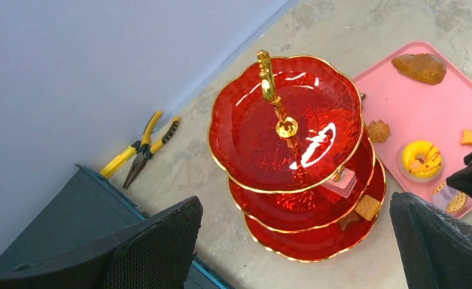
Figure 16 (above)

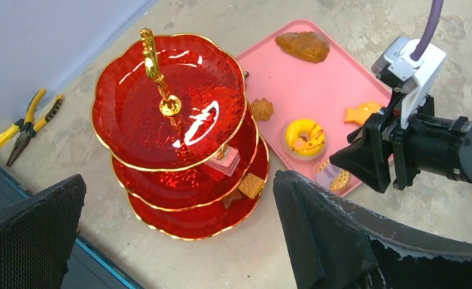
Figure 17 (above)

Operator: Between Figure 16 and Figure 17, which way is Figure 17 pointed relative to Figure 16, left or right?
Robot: right
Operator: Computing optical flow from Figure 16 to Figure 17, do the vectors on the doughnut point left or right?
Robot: left
